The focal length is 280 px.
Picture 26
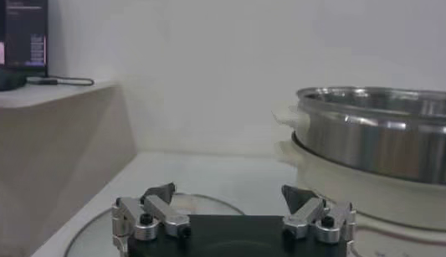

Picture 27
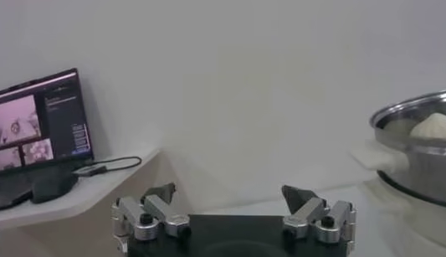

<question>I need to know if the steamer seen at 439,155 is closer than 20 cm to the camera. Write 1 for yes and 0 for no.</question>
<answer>0</answer>
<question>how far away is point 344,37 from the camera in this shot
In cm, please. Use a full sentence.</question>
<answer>From the viewpoint of this photo, point 344,37 is 64.0 cm away.</answer>
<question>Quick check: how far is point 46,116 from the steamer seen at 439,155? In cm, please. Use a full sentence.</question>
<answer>In the real scene, point 46,116 and the steamer seen at 439,155 are separated by 88.4 cm, point to point.</answer>
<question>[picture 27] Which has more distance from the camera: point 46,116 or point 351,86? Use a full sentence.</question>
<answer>Of point 351,86 and point 46,116, the more remote from the camera is point 46,116.</answer>
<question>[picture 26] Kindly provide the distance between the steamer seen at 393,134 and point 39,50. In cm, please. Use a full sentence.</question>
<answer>The distance separating the steamer seen at 393,134 and point 39,50 is roughly 85.0 cm.</answer>
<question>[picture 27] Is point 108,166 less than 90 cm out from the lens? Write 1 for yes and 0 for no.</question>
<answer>1</answer>
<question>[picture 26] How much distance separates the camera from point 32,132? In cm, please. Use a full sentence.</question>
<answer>The range from the camera to point 32,132 is 83.0 cm.</answer>
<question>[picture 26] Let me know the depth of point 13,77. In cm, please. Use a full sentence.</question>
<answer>The z-distance from the camera to point 13,77 is 53.8 cm.</answer>
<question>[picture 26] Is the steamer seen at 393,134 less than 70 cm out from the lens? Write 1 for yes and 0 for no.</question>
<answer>1</answer>
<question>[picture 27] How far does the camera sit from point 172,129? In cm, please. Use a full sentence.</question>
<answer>In camera coordinates, point 172,129 has a depth of 74.8 cm.</answer>
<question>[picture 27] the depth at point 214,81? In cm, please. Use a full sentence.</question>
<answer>The picture puts point 214,81 at a depth of 71.0 cm.</answer>
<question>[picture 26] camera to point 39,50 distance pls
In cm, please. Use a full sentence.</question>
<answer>The z-distance from the camera to point 39,50 is 74.1 cm.</answer>
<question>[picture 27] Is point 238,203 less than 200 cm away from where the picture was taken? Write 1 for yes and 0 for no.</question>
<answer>1</answer>
